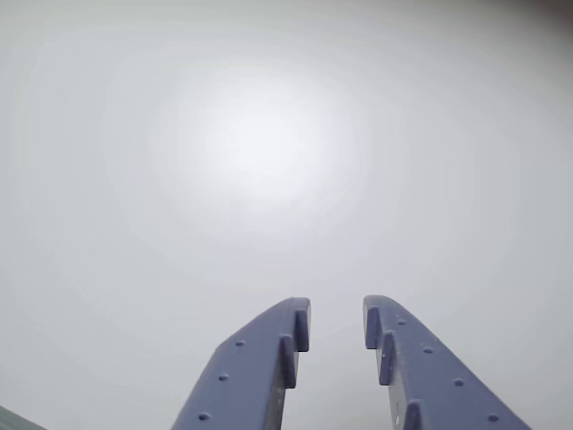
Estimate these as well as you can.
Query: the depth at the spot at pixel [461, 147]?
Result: Somewhere near 30.8 centimeters.
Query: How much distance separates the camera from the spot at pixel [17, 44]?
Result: Somewhere near 32.7 centimeters.
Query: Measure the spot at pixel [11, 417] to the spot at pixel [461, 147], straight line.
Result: My estimate is 36.0 centimeters.
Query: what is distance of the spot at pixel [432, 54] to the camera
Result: 31.5 centimeters.
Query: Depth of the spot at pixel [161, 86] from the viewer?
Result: I'd estimate 31.5 centimeters.
